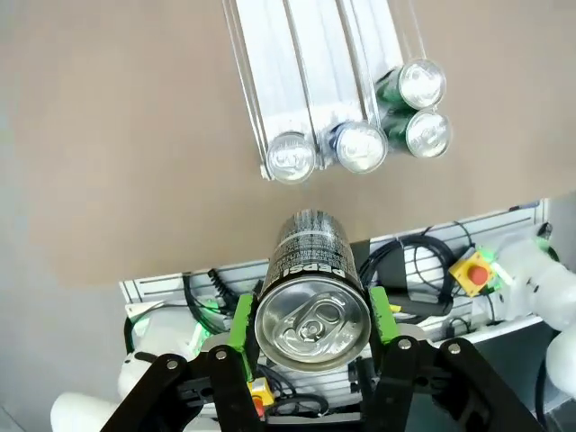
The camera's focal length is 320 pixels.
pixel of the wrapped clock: Not in view.
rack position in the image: (297, 63)
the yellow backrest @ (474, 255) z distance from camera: Not in frame.
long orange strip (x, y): Not in frame.
